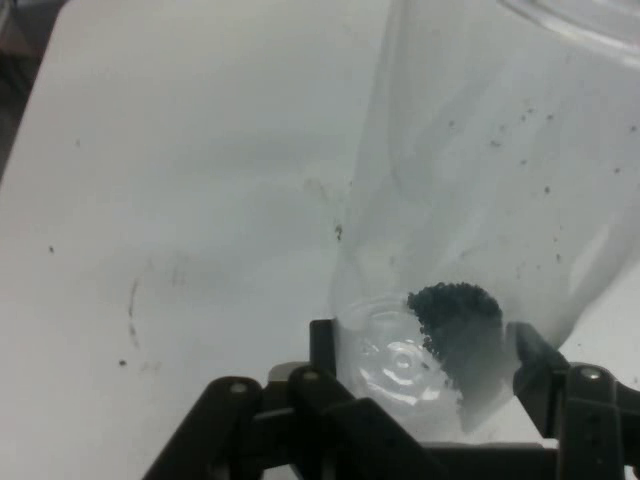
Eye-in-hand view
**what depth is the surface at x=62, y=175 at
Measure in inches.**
Around 15.6 inches.

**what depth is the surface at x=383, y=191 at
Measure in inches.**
Around 13.3 inches.

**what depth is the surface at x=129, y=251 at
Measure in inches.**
Around 13.7 inches.

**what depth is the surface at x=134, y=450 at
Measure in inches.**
Around 11.0 inches.

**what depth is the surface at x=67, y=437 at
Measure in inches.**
Around 11.4 inches.

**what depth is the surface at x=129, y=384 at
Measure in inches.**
Around 11.8 inches.

